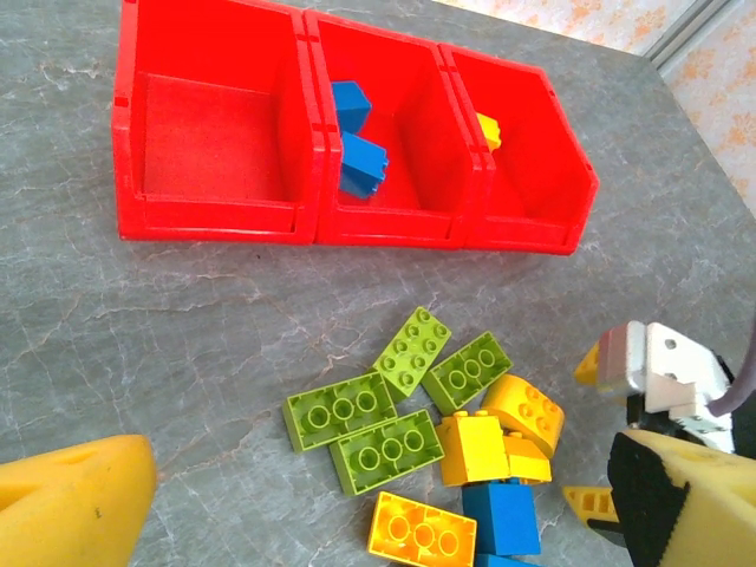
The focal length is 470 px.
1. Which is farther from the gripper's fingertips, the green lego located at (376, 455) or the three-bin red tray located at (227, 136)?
The three-bin red tray
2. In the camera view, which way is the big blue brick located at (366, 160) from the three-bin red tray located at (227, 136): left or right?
Right
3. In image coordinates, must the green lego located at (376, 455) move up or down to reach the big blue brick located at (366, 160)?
Up
